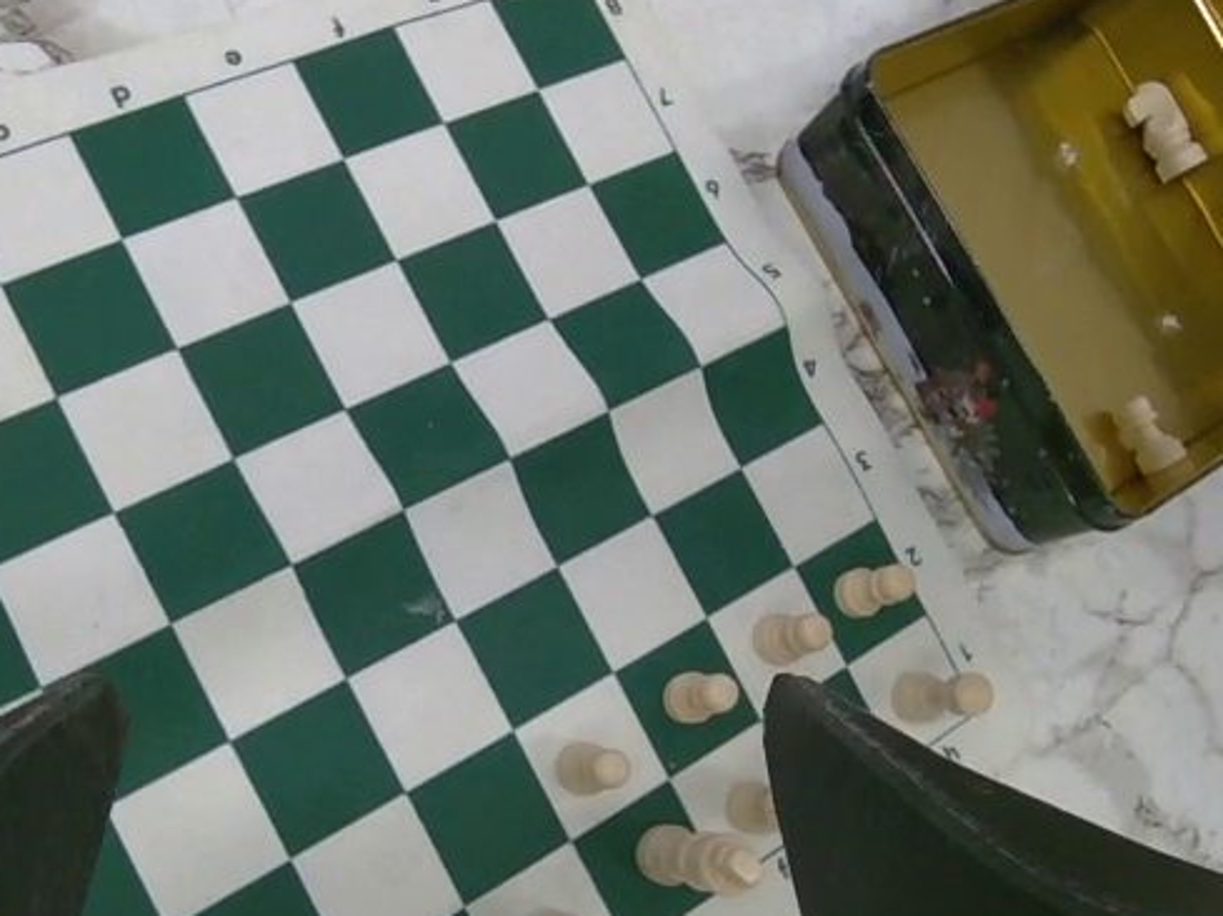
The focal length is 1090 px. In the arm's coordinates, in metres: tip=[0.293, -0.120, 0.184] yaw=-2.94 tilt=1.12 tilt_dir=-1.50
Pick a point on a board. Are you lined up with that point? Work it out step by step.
Board: pixel (251, 371)
Where the gripper would land, going straight down: (307, 761)
Offset right in the picture ≈ -0.022 m
Offset up in the picture ≈ 0.114 m
Picture right, in the arm's axes = (cos(yaw), sin(yaw)) = (cos(-2.94), sin(-2.94)) = (-0.980, -0.200)
Picture up, in the arm's axes = (-sin(yaw), cos(yaw)) = (0.200, -0.980)
Move = offset right × picture right + offset up × picture up = -0.022 × (-0.980, -0.200) + 0.114 × (0.200, -0.980) = (0.044, -0.107) m
Target = tip + move = (0.293, -0.120) + (0.044, -0.107) = (0.337, -0.227) m
Length of the move = √(0.044² + (-0.107)²) = 0.116 m
Lined up (within 0.02 m)? 0.116 ≥ 0.02, so no
